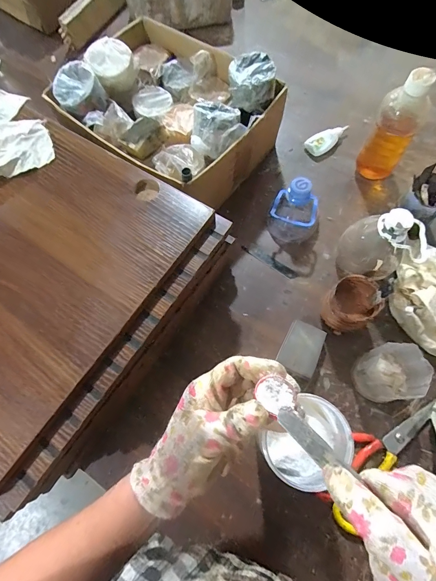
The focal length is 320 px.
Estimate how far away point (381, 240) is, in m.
0.42
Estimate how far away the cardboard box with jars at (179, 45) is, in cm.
54.0
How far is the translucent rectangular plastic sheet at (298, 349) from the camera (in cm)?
45.5
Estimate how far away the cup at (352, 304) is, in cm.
45.2
